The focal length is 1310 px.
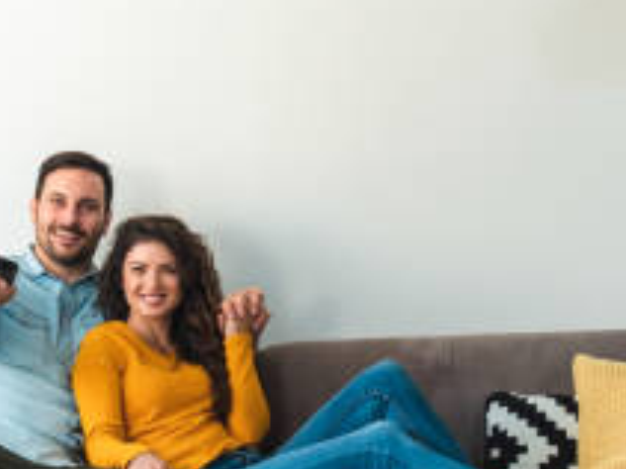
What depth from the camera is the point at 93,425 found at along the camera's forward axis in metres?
2.59

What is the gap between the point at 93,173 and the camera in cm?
285

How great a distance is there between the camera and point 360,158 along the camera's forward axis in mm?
3213

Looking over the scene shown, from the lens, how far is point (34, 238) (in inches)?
125

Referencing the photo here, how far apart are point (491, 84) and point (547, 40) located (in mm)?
173

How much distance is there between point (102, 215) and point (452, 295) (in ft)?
2.92

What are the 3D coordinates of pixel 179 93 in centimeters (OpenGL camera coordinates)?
(-32, 34, -321)

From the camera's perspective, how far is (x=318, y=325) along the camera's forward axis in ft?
10.5

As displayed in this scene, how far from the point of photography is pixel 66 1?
10.5 feet

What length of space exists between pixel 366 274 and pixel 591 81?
72cm

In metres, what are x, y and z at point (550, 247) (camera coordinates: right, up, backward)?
(0.58, -0.03, -3.20)

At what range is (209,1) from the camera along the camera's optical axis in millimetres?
3218

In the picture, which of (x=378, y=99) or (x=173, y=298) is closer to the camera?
(x=173, y=298)

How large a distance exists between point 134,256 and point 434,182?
0.85 m

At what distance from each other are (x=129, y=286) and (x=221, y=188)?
55 cm

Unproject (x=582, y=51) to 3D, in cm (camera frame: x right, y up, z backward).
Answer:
(66, 44, -322)

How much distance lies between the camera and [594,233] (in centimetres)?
321

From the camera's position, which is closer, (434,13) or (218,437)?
(218,437)

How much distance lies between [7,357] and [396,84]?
1147 mm

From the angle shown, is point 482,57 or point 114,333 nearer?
point 114,333

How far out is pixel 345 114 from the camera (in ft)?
10.5
